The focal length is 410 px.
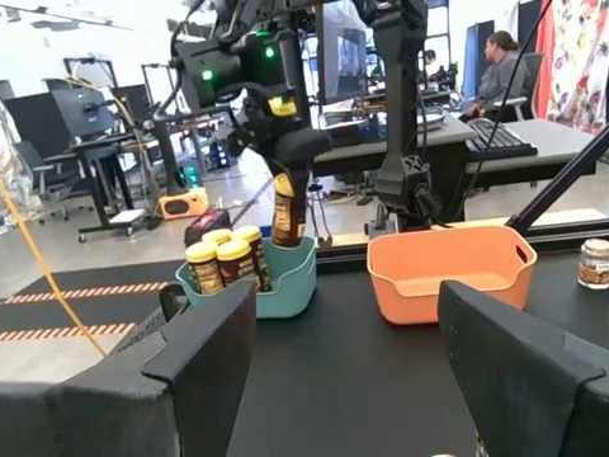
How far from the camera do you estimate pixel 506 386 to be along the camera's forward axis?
0.246ft

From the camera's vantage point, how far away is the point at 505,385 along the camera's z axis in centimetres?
7.6

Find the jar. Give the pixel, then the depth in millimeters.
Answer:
[286,208], 608 millimeters

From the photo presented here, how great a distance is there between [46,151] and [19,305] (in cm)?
199.3

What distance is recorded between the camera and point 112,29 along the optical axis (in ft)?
16.095

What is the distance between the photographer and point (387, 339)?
1.707 ft

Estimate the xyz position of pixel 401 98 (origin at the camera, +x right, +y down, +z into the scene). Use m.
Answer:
(0.151, -0.202, 0.636)

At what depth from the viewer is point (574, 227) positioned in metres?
0.696

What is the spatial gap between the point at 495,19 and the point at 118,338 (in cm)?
393.6

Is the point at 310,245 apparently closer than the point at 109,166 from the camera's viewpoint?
Yes

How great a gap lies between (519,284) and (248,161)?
4.961 metres

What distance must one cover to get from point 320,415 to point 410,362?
0.408 ft

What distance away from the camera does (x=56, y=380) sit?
6.679ft

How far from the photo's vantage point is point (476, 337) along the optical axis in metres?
0.086

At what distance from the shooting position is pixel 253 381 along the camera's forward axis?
1.593ft

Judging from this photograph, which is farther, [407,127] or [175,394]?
[407,127]

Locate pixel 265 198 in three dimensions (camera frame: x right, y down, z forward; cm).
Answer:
(-37.7, -29.1, 403.9)
